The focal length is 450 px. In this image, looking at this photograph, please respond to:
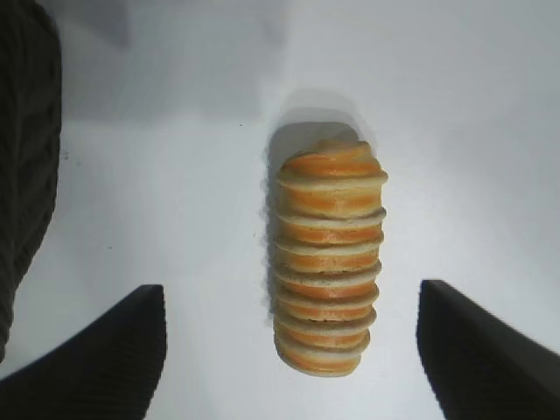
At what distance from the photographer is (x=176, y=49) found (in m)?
0.258

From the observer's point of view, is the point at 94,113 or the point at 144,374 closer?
the point at 144,374

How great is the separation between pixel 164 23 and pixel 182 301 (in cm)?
16.9

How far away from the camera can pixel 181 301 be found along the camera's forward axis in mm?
290

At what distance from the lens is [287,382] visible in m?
0.311

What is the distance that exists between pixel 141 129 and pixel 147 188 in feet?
0.117

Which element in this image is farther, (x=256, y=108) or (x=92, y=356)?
(x=256, y=108)

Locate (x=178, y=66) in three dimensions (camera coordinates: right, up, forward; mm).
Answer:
(-60, 78, 260)

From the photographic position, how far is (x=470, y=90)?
0.876ft

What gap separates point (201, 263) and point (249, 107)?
0.336ft

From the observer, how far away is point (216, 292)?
0.951 ft

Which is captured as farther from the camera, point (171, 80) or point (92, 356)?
point (171, 80)

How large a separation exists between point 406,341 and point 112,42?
0.871ft

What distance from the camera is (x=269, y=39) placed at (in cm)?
25.5

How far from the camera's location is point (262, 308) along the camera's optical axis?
29.5 centimetres

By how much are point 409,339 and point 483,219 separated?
95mm

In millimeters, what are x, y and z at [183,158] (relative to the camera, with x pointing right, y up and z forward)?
(-60, 25, 272)

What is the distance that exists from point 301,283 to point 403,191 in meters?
0.093

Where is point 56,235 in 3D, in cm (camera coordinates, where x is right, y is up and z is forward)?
(-13.9, -2.2, 27.9)

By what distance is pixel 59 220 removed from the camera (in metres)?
0.277

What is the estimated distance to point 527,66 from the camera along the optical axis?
266mm
